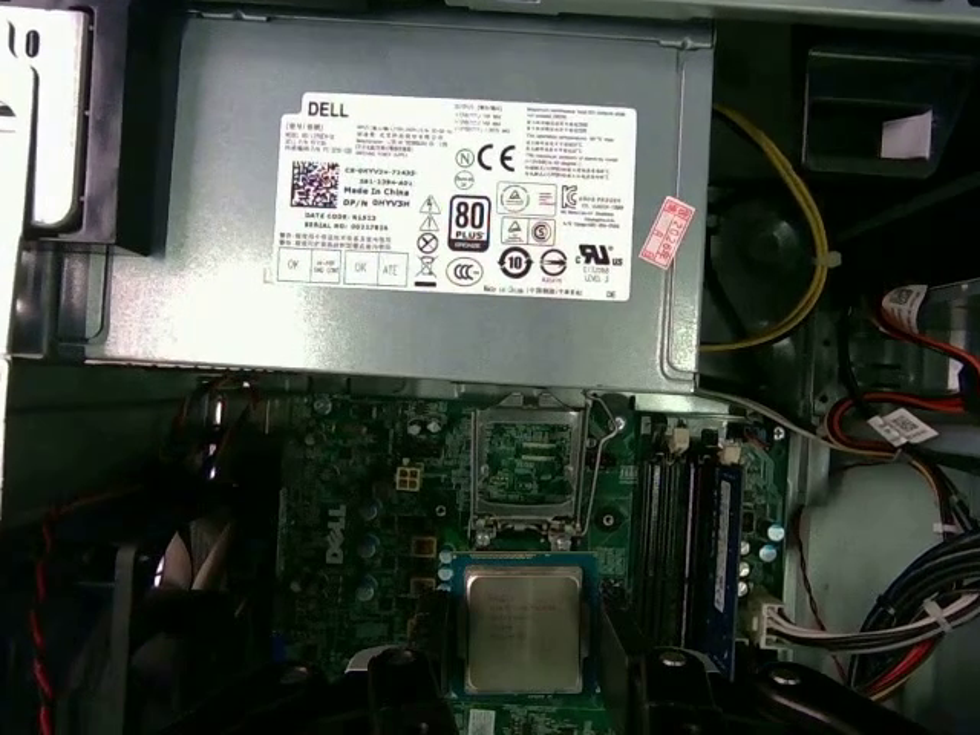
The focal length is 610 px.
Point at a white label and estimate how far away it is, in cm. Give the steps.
Position in the image: (406, 192)
Edges: (277, 187), (633, 205)
Span in pixels = sqrt((633 - 277)^2 + (205 - 187)^2) = 356 px
Physical span ≈ 7.8 cm
Depth = focal length * physical span / span in pixels = 610 * 7.8 / 356 = 13.4 cm
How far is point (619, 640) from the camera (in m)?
0.12
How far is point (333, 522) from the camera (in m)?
0.27
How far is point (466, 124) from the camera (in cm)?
13.1
